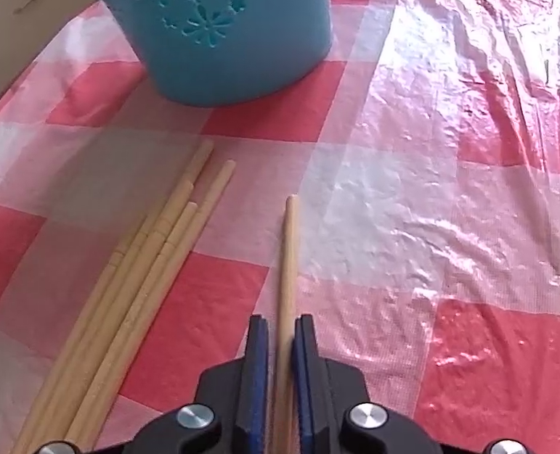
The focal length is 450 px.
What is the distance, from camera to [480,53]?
0.610 ft

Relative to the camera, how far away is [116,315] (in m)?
0.146

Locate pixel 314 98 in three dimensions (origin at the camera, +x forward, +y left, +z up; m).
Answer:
(0.190, -0.015, 0.056)

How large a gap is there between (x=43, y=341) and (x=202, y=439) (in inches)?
4.11

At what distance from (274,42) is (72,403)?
0.523 ft

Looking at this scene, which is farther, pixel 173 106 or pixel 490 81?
pixel 173 106

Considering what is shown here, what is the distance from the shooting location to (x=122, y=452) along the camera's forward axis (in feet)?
0.223

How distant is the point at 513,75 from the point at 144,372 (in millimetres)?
192

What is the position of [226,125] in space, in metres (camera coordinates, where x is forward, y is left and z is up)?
(0.192, 0.024, 0.044)

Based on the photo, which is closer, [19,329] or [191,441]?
[191,441]

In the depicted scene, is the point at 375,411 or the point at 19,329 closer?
the point at 375,411

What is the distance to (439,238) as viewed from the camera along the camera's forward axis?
138 mm

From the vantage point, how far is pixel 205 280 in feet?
0.486

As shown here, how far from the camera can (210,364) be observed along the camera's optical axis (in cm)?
13.1

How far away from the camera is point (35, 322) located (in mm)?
152

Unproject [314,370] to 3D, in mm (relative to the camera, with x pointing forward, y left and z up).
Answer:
(94, -7, -31)

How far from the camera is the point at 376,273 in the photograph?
137 mm

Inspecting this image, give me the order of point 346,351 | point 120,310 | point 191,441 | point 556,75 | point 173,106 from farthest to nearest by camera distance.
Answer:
point 173,106 > point 556,75 > point 120,310 > point 346,351 > point 191,441

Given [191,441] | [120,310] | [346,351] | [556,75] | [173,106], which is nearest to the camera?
[191,441]

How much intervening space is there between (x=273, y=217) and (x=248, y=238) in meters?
0.011

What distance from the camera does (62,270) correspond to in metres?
0.164

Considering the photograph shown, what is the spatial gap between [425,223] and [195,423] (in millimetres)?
101

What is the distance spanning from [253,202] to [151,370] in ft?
0.229
